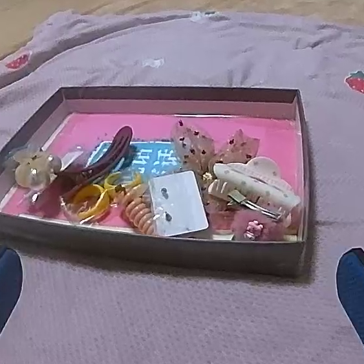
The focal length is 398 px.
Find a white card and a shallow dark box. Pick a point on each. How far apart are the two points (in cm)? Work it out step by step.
White card: at (180, 213), depth ≈ 31.4 cm
Shallow dark box: at (138, 246), depth ≈ 29.2 cm
Offset in the image plane ≈ 3.8 cm
Depth offset = 31.4 - 29.2 = 2.2 cm
Straight-line distance = √(offset in the image plane² + depth offset²) = √(3.8² + 2.2²) = 4.4 cm
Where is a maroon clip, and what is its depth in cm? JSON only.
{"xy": [99, 165], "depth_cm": 38.1}
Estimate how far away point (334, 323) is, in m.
0.240
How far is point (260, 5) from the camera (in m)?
0.837
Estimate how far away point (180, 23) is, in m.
0.725
